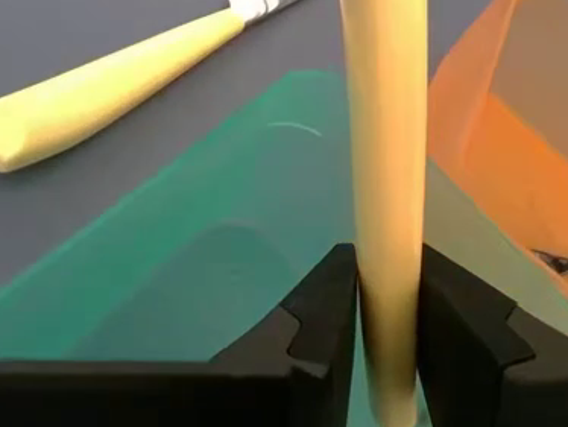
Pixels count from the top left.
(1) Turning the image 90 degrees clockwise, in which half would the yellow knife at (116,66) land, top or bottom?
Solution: Top
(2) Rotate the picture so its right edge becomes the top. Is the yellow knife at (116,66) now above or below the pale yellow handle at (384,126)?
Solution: Below
